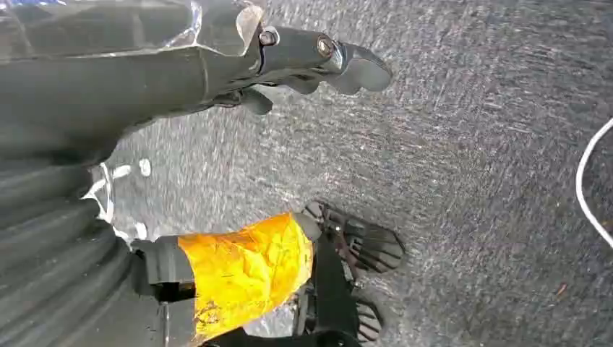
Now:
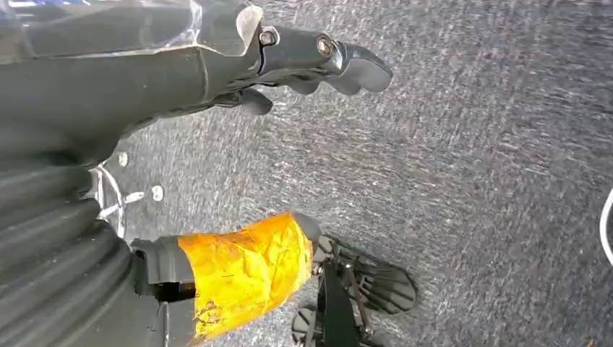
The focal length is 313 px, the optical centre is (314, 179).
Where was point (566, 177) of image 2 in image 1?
[546, 134]
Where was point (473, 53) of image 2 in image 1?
[459, 12]
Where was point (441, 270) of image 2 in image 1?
[427, 228]
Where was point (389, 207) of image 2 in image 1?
[377, 170]
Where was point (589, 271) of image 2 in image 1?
[564, 222]
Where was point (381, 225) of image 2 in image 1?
[369, 189]
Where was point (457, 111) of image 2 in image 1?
[443, 72]
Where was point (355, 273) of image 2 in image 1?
[345, 236]
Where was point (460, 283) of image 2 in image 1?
[445, 240]
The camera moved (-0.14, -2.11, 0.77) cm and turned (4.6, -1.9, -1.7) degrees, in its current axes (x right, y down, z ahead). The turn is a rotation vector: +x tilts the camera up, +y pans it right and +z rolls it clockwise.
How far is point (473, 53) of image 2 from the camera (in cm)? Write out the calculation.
Match in image 1: (459, 12)
Lens distortion: small
With the camera's turn undone = (459, 12) rotated by (-4.6, 1.9, 1.7) degrees = (470, 45)
Disparity in y = 45 − 53 = -8 px, too small to triangulate
Depth by eye ≈ 59.5 cm
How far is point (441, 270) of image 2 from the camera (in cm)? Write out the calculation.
Match in image 1: (427, 228)
Lens distortion: small
With the camera's turn undone = (427, 228) rotated by (-4.6, 1.9, 1.7) degrees = (439, 259)
Disparity in y = 259 − 270 = -11 px
Pixels from centre = 259 − 179 = 80 px
Depth = (focal length × move down − pixels from centre × move ahead) / disparity = (313 × (-2.11) − 80 × 0.77) / (-11) = (-660.43 − 61.6) / (-11) = -722.03 / (-11) = 65.6 cm
